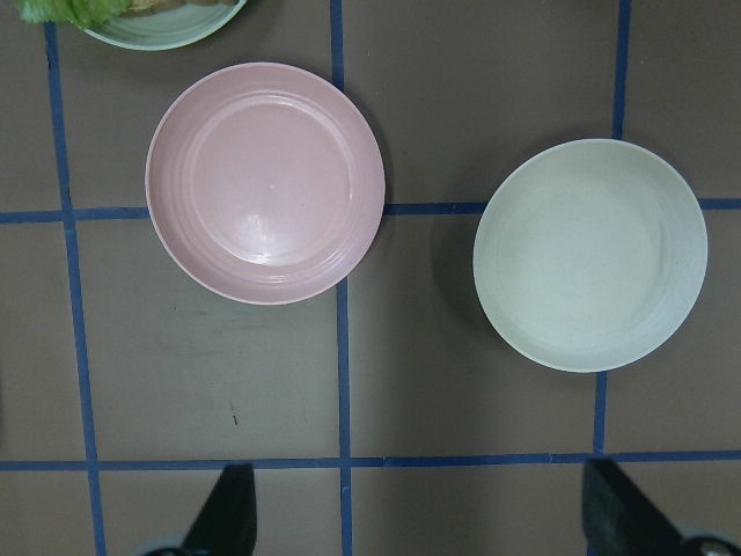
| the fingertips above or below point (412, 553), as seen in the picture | above |
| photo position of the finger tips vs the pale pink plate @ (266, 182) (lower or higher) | lower |
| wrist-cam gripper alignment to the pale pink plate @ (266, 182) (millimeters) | left by 109 / up by 107 |
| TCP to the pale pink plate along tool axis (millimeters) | 326 |
